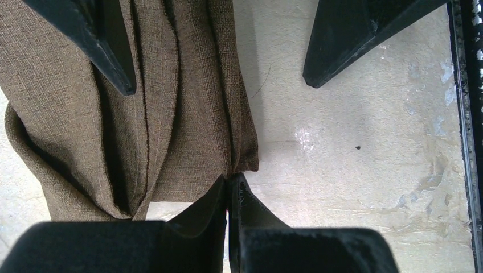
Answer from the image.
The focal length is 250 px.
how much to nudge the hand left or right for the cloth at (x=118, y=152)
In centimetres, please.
Left by 7.3 cm.
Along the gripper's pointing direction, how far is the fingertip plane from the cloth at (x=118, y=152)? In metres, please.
0.017 m.
